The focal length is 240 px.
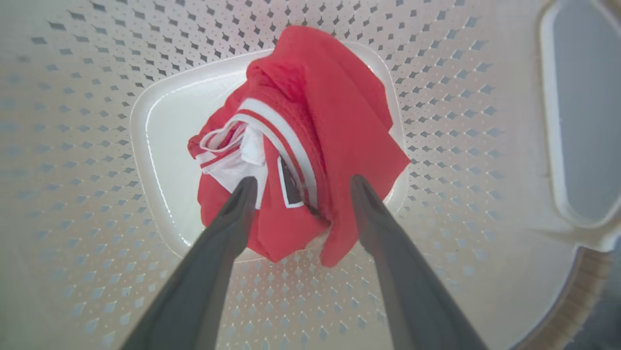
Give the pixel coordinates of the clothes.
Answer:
(340, 121)

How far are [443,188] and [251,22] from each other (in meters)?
0.20

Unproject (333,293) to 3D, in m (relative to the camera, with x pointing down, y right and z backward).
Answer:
(0.097, 0.019, -0.184)

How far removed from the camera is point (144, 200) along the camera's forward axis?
0.21 metres

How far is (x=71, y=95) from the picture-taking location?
0.15 metres

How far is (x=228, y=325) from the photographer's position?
172 millimetres

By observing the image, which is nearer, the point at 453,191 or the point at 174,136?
the point at 453,191

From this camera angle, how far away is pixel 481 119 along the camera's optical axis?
0.502 ft

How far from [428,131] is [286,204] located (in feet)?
0.48

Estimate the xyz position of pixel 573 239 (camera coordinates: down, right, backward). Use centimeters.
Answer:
(3.4, 12.8, -10.8)

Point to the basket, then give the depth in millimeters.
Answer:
(73,121), 157 millimeters

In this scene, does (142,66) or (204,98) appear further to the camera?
(204,98)

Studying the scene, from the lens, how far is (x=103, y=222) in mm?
171

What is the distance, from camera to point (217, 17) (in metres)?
0.16

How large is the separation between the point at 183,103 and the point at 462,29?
233 millimetres

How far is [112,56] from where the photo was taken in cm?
15.8

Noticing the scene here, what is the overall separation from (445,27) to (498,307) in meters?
0.17

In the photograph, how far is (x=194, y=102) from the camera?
231 millimetres

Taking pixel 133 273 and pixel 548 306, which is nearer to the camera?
pixel 548 306
